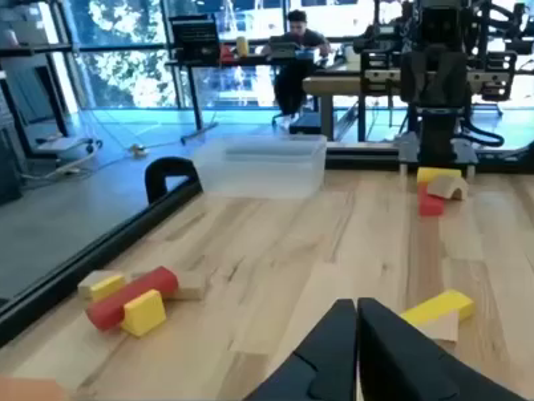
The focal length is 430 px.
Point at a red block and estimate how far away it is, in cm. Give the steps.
Position in the image: (105, 312)
Endpoints: (92, 321), (174, 275)
Apparent span = √((174 - 92)² + (321 - 275)²) = 94 px
Real span ≈ 7.6 cm
Depth = focal length × real span / apparent span = 430 × 7.6 / 94 = 34.8 cm
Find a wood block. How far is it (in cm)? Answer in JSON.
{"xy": [448, 186], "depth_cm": 58.4}
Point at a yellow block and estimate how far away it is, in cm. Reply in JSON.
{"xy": [144, 310], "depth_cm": 35.8}
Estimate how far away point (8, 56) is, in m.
3.48
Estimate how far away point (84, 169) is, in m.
3.92
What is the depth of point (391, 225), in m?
0.54
